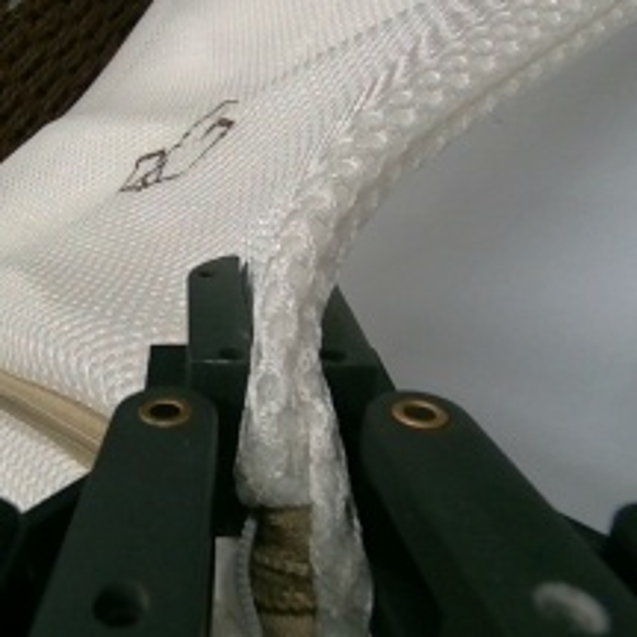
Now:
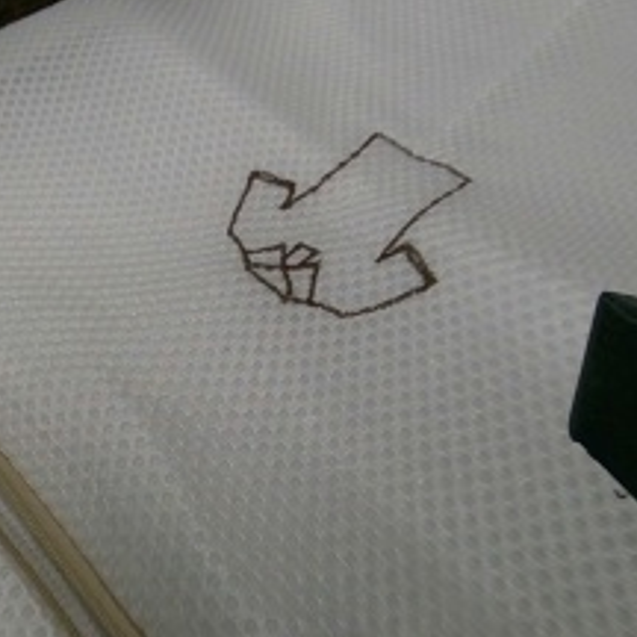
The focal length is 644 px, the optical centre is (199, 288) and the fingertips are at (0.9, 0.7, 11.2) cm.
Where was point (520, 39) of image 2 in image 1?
[325, 0]
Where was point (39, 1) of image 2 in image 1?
out of view
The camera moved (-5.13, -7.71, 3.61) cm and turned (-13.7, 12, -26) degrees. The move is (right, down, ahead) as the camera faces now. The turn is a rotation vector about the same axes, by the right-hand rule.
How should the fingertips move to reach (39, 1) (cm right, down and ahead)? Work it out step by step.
Same point in image 1: out of view, so can't triangulate
Depth ≈ 23.6 cm
Right of the camera = (x - centre x) * depth / focal length = (39 - 199) * 23.6 / 644 = -5.9 cm
Down from the camera = (y - centre y) * depth / focal length = (1 - 288) * 23.6 / 644 = -10.5 cm
Offset = (right, down, depth) - fingertips = (-5.9, -10.5, 23.6) - (0.9, 0.7, 11.2) = (-6.8, -11.2, 12.4) cm
Between the fingers? no
